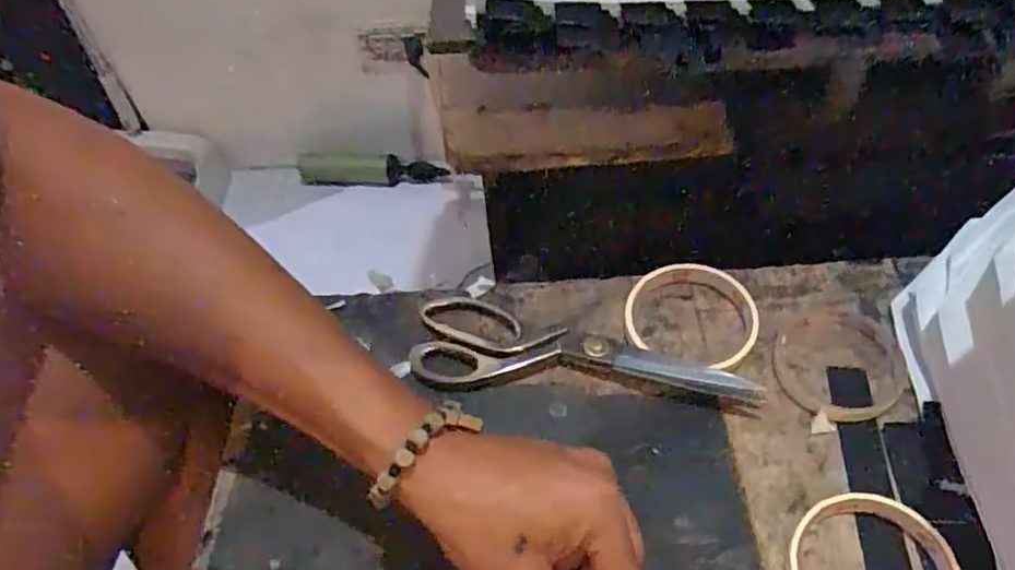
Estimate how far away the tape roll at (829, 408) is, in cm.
42.2
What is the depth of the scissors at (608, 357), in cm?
42.7
